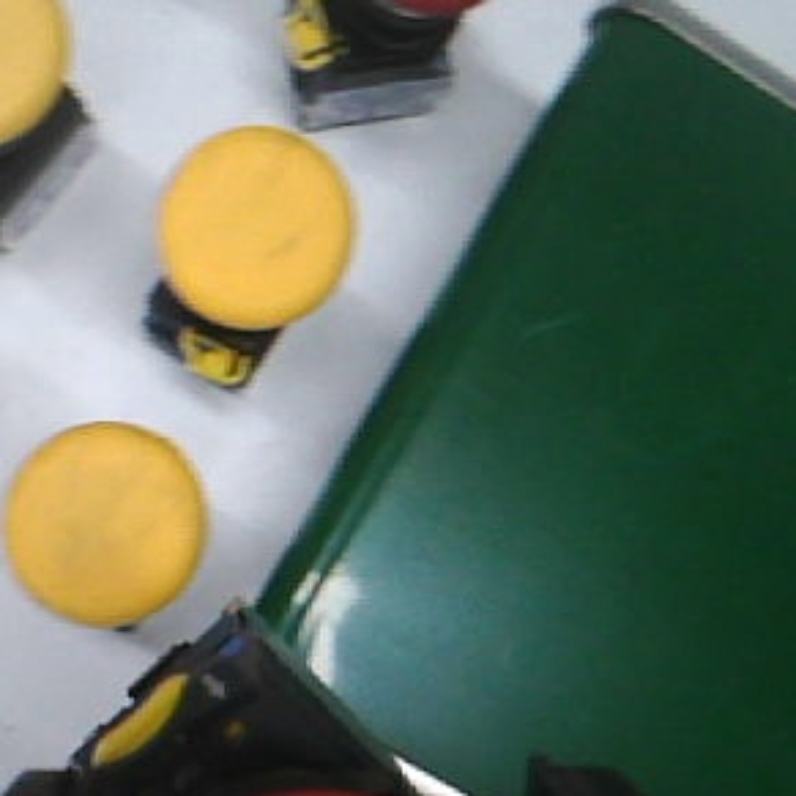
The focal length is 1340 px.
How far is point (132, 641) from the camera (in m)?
0.322
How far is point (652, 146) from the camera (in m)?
0.268
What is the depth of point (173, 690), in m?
0.150
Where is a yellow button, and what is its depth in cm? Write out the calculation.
Pixel: (255, 209)
Edges: (257, 127), (257, 329)
Size in pixels = 329 - 127 = 202 px
Physical size: about 3.8 cm
Distance from the camera = focal length * physical size / size in pixels = 1340 * 3.8 / 202 = 25.2 cm
